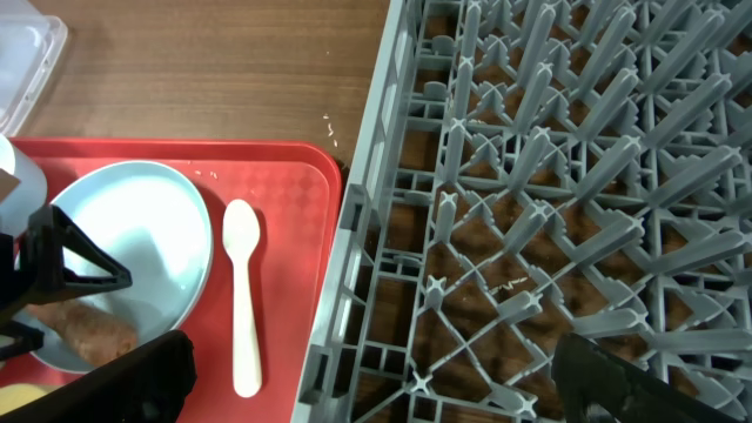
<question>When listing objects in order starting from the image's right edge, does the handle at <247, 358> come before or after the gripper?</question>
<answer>After.</answer>
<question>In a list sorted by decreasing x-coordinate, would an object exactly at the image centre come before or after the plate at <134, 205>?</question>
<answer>Before.</answer>
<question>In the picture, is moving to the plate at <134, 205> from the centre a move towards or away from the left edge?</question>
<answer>Towards.</answer>
